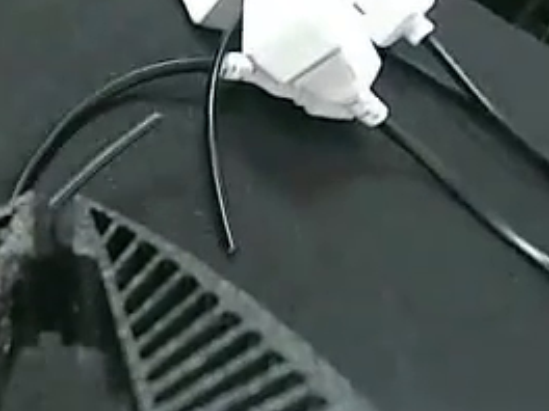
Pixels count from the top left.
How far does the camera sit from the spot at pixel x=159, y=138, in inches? 12.2in, roughly.
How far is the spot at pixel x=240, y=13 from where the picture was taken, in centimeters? 35.2cm from the camera.
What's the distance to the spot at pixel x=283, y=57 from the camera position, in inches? Around 12.3in.
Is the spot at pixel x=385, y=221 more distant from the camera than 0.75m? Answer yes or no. no
